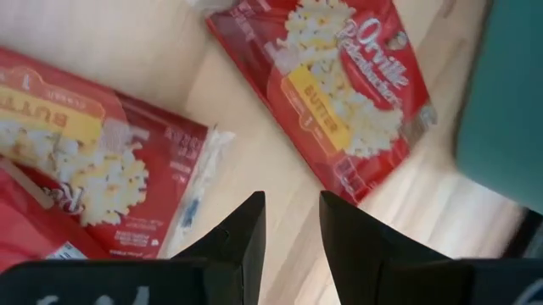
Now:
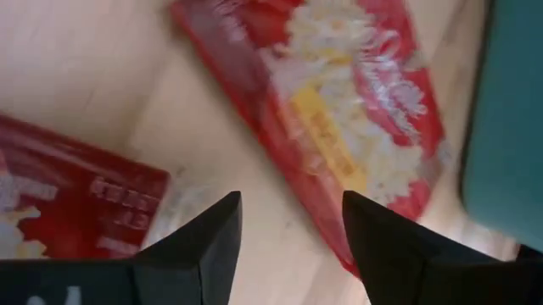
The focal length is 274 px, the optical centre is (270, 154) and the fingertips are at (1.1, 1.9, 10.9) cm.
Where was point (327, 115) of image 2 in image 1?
[316, 87]
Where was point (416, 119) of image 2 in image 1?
[397, 89]
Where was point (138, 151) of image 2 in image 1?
[190, 113]
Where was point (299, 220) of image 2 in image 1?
[299, 164]
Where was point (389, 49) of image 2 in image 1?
[370, 34]
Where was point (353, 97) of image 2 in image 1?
[339, 73]
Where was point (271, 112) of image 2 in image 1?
[275, 87]
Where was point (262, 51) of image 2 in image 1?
[267, 45]
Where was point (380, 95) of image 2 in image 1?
[363, 70]
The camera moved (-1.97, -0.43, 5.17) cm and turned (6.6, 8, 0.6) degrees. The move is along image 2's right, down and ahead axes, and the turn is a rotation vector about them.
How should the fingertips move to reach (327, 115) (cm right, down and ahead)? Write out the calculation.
In image 1: (316, 87)
Lens distortion: small
Corrected for the turn = (316, 87) rotated by (-6.6, -8, -0.6) degrees = (276, 120)
Parallax in x = 276 - 327 = -51 px
Pixels from centre = 276 - 270 = 6 px
Depth = (focal length × move right - pixels from centre × move ahead) / parallax = (274 × (-1.97) - 6 × 5.17) / (-51) = (-539.78 - 31.02) / (-51) = -570.8 / (-51) = 11.2 cm
Right of the camera = (x - centre x) × depth / focal length = (327 - 270) × 11.2 / 274 = 2.3 cm
Down from the camera = (y - centre y) × depth / focal length = (115 - 154) × 11.2 / 274 = -1.6 cm
From the fingertips = (right, down, depth) - fingertips = (2.3, -1.6, 11.2) - (1.1, 1.9, 10.9) = (1.2, -3.5, 0.3) cm
Between the fingers? no
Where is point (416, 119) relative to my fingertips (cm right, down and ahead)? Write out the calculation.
In image 1: (397, 89)
Lens distortion: small
Corrected for the turn = (397, 89) rotated by (-6.6, -8, -0.6) degrees = (351, 123)
Parallax in x = 351 - 416 = -65 px
Pixels from centre = 351 - 270 = 81 px
Depth = (focal length × move right - pixels from centre × move ahead) / parallax = (274 × (-1.97) - 81 × 5.17) / (-65) = (-539.78 - 418.77) / (-65) = -958.55 / (-65) = 14.7 cm
Right of the camera = (x - centre x) × depth / focal length = (416 - 270) × 14.7 / 274 = 7.8 cm
Down from the camera = (y - centre y) × depth / focal length = (119 - 154) × 14.7 / 274 = -1.9 cm
From the fingertips = (right, down, depth) - fingertips = (7.8, -1.9, 14.7) - (1.1, 1.9, 10.9) = (6.7, -3.8, 3.8) cm
Between the fingers? no
